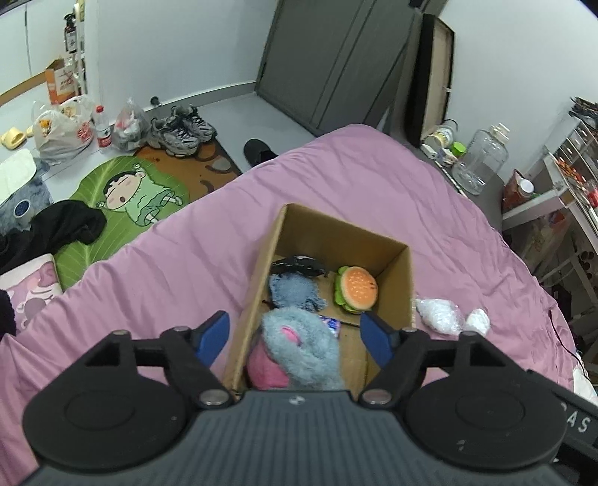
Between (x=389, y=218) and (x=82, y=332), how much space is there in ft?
1.554

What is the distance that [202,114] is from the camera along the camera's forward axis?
3.935 feet

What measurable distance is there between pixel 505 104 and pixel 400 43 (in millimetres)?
471

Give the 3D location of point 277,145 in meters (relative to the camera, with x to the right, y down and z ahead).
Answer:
(-0.083, -0.475, 1.215)

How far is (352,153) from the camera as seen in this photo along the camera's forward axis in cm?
51.6

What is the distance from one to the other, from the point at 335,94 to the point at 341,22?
363 mm

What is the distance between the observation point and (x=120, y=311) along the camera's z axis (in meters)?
0.259

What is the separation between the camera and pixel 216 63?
3.620ft

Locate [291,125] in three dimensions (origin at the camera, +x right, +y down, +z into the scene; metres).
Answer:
(-0.024, -0.641, 1.343)

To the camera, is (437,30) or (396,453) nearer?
(396,453)

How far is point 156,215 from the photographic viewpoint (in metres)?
0.834

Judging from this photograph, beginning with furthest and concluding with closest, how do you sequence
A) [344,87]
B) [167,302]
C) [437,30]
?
[344,87]
[437,30]
[167,302]

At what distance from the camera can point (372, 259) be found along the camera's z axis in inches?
12.85

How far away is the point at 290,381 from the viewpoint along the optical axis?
19.7cm

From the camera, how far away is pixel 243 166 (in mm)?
1078

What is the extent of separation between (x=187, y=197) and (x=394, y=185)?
70.5 centimetres

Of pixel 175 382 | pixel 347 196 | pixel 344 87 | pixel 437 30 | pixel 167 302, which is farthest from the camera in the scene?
pixel 344 87

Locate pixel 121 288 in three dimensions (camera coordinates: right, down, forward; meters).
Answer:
(-0.199, 0.045, 0.269)

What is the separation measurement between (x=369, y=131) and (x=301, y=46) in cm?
89.2

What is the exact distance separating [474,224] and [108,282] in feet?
2.188

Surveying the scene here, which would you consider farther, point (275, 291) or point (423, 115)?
point (423, 115)

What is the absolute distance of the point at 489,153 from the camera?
22.74 inches

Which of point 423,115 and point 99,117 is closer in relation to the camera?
point 423,115
